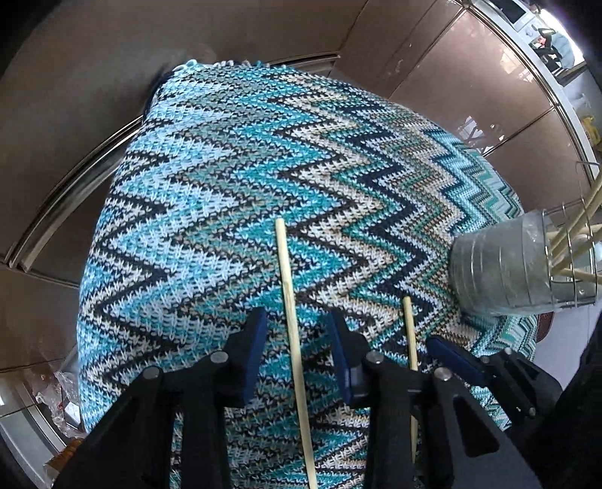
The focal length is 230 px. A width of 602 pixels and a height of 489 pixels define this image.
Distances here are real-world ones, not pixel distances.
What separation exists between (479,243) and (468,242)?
13mm

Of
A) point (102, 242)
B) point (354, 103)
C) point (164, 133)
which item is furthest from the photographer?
point (354, 103)

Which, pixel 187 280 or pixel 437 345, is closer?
pixel 187 280

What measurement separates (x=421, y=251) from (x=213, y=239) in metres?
0.148

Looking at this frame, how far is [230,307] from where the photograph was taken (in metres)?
0.117

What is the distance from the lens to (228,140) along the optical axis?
0.457 ft

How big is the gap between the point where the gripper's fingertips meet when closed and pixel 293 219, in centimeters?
5.6

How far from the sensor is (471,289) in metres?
0.144

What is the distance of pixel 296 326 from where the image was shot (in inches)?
4.79

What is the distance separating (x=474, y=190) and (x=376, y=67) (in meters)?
0.468

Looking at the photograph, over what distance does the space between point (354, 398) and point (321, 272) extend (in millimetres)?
79

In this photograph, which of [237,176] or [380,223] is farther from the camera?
[380,223]

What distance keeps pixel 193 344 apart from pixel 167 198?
0.280 ft

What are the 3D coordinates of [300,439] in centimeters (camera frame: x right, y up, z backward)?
(0.2, -11.3, -10.7)

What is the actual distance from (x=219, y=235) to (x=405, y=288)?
12.7cm

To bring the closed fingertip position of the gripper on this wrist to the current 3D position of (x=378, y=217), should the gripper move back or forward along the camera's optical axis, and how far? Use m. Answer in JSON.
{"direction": "forward", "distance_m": 0.026}

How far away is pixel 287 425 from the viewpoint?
0.354ft

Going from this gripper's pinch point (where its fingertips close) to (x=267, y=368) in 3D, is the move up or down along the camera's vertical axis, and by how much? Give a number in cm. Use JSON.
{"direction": "down", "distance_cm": 2.8}

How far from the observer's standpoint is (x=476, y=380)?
10.6cm

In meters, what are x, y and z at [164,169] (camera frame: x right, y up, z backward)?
(-0.085, 0.054, -0.123)

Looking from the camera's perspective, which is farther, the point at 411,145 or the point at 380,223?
the point at 411,145

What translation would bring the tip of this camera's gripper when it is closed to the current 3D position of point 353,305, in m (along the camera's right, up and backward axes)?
(0.034, 0.003, -0.006)

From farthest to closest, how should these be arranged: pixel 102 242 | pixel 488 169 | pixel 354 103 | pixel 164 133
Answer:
pixel 488 169
pixel 354 103
pixel 164 133
pixel 102 242

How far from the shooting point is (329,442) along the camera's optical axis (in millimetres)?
110

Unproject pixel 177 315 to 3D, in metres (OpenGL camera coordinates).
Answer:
(-0.064, -0.033, -0.108)

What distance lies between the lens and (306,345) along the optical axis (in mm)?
123

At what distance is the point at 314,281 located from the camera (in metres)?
0.133
